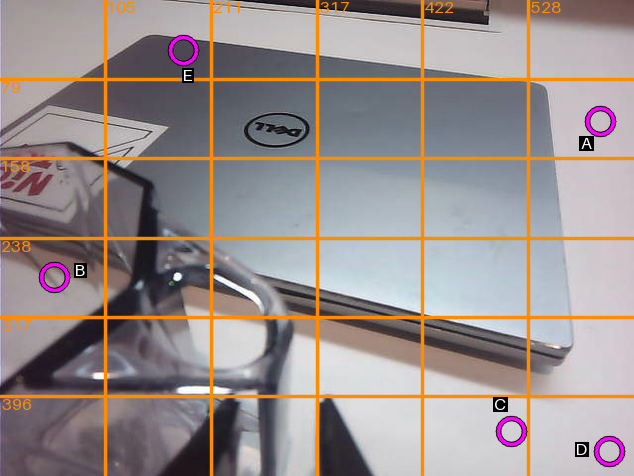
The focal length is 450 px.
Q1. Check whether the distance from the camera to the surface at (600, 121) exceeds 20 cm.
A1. Yes.

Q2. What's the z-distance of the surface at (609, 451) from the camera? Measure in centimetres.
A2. 16.1 cm.

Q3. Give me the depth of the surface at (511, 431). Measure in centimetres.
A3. 16.6 cm.

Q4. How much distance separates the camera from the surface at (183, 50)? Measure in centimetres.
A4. 36.0 cm.

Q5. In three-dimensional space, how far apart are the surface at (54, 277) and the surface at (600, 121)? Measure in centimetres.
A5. 36.2 cm.

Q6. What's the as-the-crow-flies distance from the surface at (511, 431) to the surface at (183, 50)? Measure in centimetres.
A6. 34.4 cm.

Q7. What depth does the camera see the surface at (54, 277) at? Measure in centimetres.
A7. 21.6 cm.

